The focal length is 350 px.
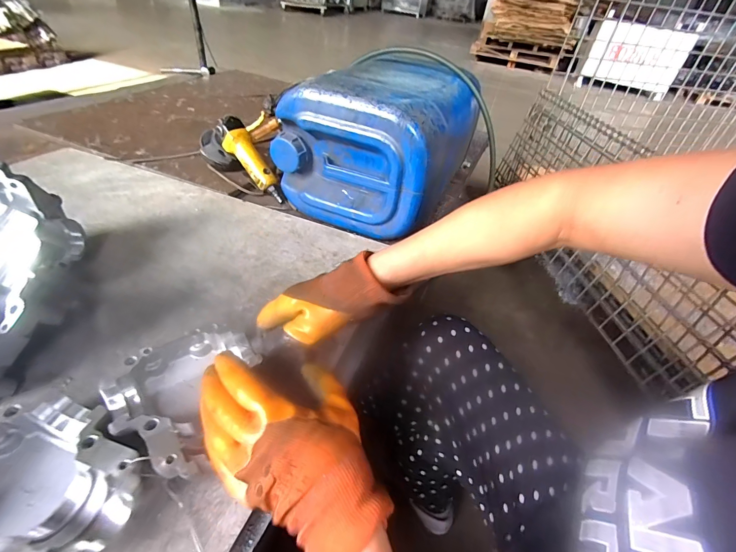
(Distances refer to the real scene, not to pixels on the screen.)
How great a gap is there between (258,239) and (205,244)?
0.083m

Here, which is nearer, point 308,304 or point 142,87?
point 308,304

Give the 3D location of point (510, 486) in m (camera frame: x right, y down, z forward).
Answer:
(0.171, 0.252, 0.420)

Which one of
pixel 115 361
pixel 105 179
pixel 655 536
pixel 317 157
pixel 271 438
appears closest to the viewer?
pixel 655 536

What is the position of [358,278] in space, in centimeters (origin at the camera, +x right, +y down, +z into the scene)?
(-0.9, 0.3, 33.3)

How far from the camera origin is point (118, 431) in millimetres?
302

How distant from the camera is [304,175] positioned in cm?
65.6

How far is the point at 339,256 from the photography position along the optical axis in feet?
1.908

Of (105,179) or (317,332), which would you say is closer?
(317,332)

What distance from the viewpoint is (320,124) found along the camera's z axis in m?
0.551

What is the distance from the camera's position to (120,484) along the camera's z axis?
273 millimetres

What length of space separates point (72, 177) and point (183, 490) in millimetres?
714

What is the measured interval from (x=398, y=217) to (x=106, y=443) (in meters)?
0.474

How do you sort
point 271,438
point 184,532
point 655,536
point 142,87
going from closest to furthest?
1. point 655,536
2. point 271,438
3. point 184,532
4. point 142,87

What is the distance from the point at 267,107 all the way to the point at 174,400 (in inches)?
37.19

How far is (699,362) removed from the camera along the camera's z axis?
2.435ft

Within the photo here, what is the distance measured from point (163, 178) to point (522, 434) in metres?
0.787

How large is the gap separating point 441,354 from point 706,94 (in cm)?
169.5

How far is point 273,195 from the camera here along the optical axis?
2.422 ft

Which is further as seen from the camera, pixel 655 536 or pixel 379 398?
pixel 379 398

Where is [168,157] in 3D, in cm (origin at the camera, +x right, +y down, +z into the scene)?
(-43.8, -26.1, 77.3)

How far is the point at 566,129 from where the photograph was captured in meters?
1.098

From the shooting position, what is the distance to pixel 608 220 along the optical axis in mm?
265
